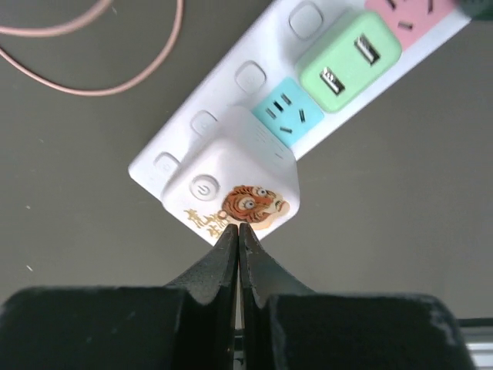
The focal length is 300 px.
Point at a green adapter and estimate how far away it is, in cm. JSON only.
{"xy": [358, 48], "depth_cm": 12.3}
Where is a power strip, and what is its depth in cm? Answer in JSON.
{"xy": [260, 62], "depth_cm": 17.1}
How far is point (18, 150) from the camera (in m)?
0.255
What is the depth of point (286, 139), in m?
0.192
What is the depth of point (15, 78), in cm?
22.3
